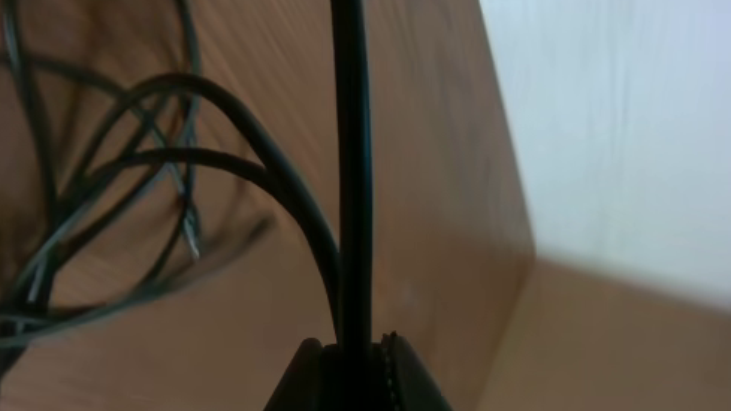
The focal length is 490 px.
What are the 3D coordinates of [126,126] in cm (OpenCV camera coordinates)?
(-12.3, -4.1, 24.3)

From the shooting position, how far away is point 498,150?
2.380ft

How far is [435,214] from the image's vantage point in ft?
1.947

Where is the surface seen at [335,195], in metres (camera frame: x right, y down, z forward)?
(-0.026, -0.009, 0.412)

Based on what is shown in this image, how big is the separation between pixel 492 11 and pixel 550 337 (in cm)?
69.4

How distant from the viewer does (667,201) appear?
2.371 feet

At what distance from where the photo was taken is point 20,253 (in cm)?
21.7

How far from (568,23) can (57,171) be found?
0.503m

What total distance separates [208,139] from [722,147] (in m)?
0.597

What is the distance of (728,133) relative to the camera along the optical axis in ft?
1.837

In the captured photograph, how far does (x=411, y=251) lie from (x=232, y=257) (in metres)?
0.277

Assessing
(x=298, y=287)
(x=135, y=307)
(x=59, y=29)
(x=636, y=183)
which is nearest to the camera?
(x=59, y=29)

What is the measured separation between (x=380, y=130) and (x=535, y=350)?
729mm

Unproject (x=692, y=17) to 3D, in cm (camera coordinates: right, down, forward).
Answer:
(30.5, -17.6, 45.3)

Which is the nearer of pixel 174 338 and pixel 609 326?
pixel 174 338

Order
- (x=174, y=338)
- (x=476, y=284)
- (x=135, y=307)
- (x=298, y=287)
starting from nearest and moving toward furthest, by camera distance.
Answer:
(x=135, y=307), (x=174, y=338), (x=298, y=287), (x=476, y=284)

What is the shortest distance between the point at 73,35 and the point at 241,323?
222 millimetres

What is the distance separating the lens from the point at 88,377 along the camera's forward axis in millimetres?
264

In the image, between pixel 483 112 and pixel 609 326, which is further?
pixel 609 326

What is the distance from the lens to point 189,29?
258 mm

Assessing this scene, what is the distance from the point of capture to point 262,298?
1.204 feet

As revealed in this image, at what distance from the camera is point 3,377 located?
226 mm

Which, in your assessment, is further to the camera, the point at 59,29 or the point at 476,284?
the point at 476,284
